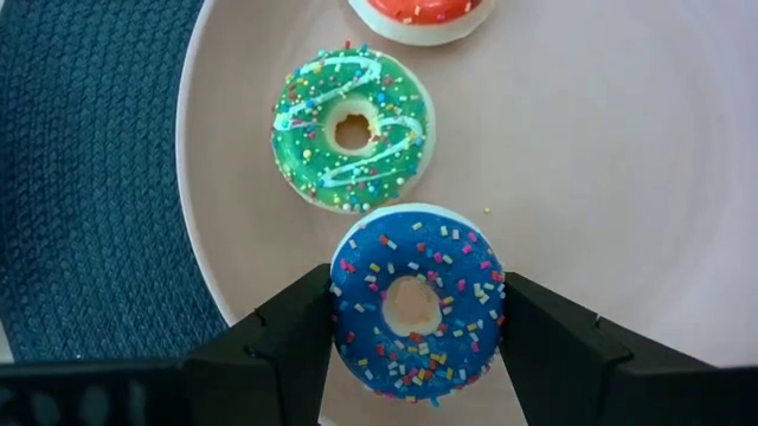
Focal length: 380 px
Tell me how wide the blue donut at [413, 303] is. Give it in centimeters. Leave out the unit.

4

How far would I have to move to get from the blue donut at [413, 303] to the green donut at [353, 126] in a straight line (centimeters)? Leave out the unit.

6

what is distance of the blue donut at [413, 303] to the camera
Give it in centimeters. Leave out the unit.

9

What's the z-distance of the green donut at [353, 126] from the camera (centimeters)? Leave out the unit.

12

